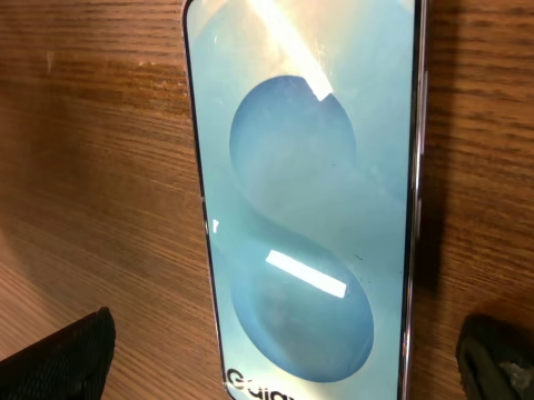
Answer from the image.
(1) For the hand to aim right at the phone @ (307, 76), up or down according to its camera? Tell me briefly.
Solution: Go up.
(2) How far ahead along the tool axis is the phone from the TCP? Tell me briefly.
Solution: 2.2 cm more.
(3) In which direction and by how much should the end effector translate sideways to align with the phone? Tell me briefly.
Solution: Probably 0.5 cm to the right.
